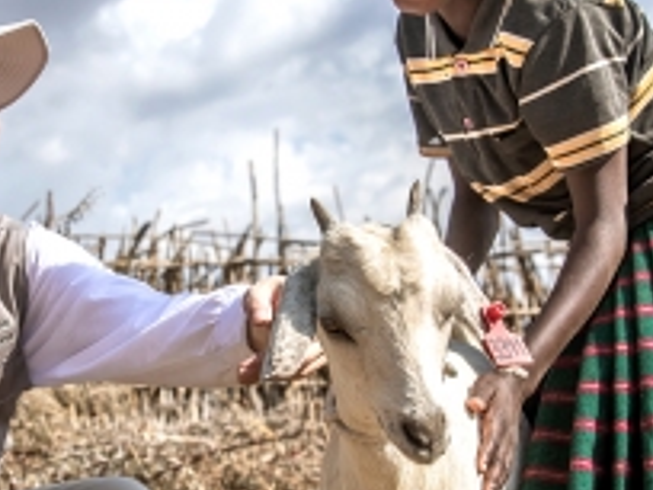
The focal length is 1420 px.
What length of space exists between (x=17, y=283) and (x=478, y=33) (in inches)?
53.0

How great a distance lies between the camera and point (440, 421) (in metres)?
2.67

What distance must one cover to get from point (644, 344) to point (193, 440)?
163 inches

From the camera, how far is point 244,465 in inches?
274

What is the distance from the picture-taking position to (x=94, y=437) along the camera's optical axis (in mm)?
7113

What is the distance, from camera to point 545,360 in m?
2.96

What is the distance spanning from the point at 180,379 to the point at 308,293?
0.66 meters

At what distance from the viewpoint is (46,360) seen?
3.68m

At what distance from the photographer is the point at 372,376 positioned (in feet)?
9.21

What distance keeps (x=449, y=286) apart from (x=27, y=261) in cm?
131

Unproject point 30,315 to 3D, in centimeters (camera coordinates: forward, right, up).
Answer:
(368, -78, -18)

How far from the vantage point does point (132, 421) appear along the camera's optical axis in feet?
23.9

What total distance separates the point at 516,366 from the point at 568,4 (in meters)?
0.79

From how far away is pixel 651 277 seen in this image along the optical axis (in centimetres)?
320

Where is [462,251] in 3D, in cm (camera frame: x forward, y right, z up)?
(373, 35, -2)

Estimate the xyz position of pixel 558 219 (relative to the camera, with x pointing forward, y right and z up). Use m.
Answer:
(3.48, 0.55, 0.06)

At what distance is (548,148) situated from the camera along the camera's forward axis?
3.06 metres

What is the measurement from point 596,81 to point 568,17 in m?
0.15

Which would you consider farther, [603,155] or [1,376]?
[1,376]
